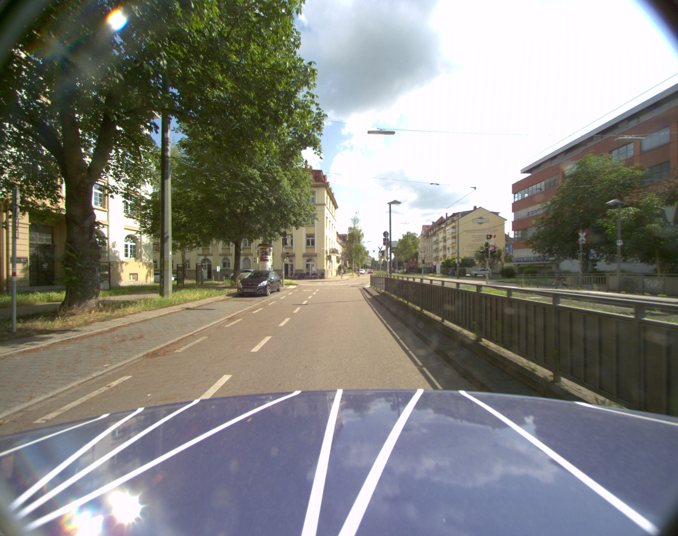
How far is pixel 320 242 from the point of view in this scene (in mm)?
38716

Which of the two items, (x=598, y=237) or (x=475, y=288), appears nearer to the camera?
(x=475, y=288)

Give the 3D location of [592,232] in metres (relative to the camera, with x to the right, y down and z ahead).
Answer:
(24.61, -3.70, 23.27)

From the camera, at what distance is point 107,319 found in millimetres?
7268

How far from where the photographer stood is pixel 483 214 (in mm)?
63486

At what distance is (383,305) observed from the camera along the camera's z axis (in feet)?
31.9

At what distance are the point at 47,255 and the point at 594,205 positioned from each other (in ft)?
148

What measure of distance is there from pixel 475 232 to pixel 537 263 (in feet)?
58.0

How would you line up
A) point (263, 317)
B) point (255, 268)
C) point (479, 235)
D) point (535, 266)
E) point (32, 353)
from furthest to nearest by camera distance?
point (479, 235) → point (535, 266) → point (255, 268) → point (263, 317) → point (32, 353)

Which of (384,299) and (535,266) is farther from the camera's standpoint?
(535,266)

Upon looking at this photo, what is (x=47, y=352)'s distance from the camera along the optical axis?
4.79 metres

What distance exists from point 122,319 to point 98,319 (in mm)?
529

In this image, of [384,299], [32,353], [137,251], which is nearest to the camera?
[32,353]

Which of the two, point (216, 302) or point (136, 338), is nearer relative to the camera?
point (136, 338)

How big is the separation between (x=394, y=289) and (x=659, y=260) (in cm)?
2440

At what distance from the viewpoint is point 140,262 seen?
23.7 m

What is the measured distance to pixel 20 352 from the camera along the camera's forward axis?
4685 mm

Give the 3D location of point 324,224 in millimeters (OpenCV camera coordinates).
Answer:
(-2585, -7446, 38662)

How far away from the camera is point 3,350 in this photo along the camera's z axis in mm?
4786

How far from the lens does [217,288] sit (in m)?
18.4

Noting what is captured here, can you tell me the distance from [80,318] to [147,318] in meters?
1.58

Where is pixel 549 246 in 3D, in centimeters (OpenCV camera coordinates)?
(2403, -275, 2741)

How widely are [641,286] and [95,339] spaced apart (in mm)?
20301
